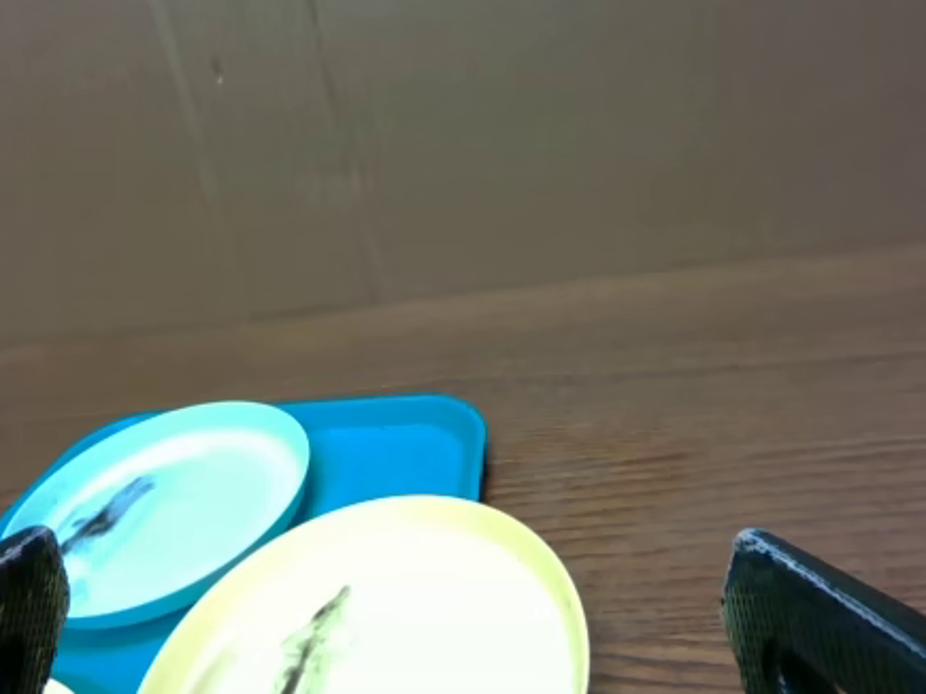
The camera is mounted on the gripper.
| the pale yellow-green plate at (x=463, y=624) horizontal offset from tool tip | 30 millimeters right |
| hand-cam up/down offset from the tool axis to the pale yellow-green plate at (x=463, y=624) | 175 millimeters down |
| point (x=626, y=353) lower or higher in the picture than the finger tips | higher |
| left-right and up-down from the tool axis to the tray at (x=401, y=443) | 4 millimeters right, 184 millimeters down |
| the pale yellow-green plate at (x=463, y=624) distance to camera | 298 millimeters |
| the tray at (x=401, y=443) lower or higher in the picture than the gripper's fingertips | higher |
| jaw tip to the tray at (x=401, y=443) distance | 343 millimeters |
